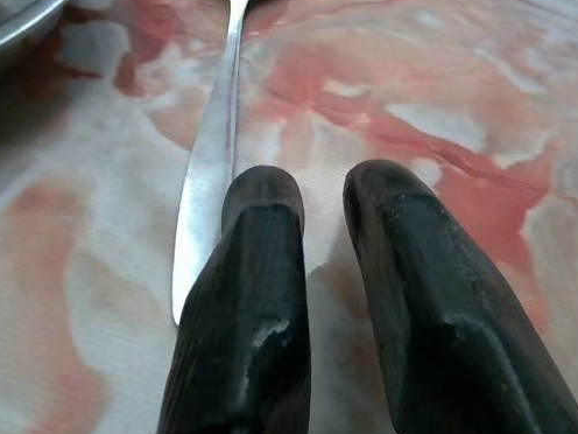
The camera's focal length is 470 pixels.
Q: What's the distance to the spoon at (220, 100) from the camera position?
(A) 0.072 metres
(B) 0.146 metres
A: B
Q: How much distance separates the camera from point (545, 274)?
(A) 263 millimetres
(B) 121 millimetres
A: B
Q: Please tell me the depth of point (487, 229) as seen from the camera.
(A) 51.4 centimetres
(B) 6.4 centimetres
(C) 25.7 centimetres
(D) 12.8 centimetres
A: D
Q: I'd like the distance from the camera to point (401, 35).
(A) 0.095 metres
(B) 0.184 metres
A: B
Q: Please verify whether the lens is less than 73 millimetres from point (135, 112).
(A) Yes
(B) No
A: B
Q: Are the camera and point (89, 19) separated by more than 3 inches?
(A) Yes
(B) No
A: A
